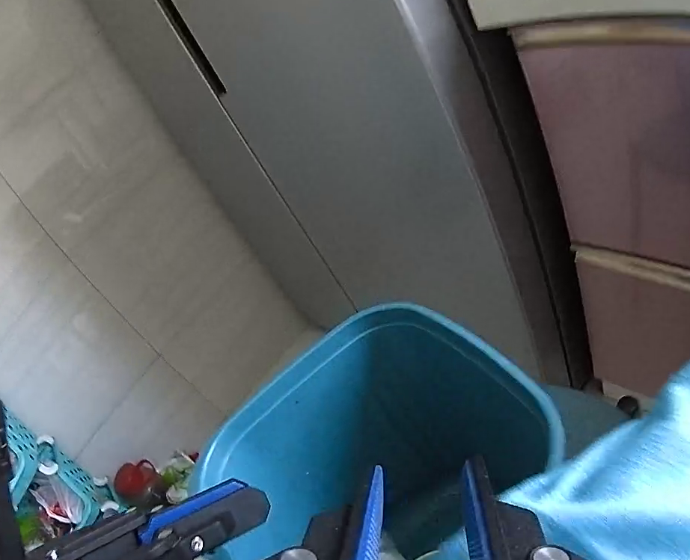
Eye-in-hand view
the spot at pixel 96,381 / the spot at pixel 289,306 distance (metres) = 0.657
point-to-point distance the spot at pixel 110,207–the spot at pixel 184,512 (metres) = 1.135
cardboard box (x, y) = Not found
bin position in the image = 416,383
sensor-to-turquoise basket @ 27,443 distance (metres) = 0.924
